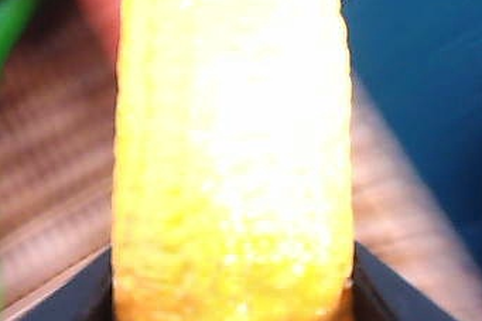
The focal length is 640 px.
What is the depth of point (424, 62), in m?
0.314
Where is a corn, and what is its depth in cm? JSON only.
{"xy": [233, 164], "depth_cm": 9.1}
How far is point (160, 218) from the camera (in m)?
0.092
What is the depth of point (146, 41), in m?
0.100
